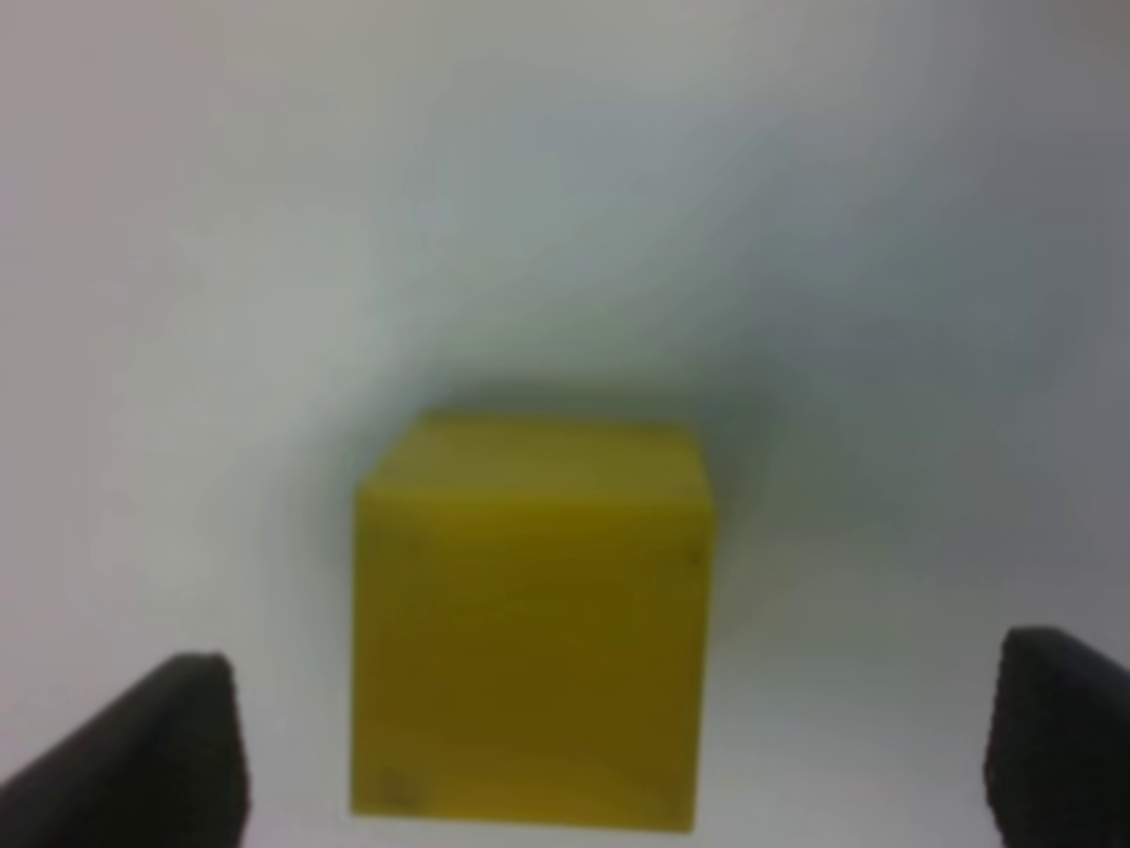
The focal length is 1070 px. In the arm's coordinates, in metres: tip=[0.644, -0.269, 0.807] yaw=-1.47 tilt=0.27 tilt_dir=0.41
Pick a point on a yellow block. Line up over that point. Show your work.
Yellow block: pixel (532, 578)
Spot straight below the gripper: (591, 693)
Offset right in the picture ≈ -0.007 m
Offset up in the picture ≈ 0.013 m
Picture right, in the arm's axes = (cos(yaw), sin(yaw)) = (cos(-1.47), sin(-1.47)) = (0.101, -0.995)
Picture up, in the arm's axes = (-sin(yaw), cos(yaw)) = (0.995, 0.101)
Move = offset right × picture right + offset up × picture up = -0.007 × (0.101, -0.995) + 0.013 × (0.995, 0.101) = (0.012, 0.008) m
New position = tip + move = (0.644, -0.269) + (0.012, 0.008) = (0.656, -0.261) m
Length of the move = √(0.012² + 0.008²) = 0.014 m
Lined up to begin with (within 0.02 m)? 0.014 < 0.02, so yes
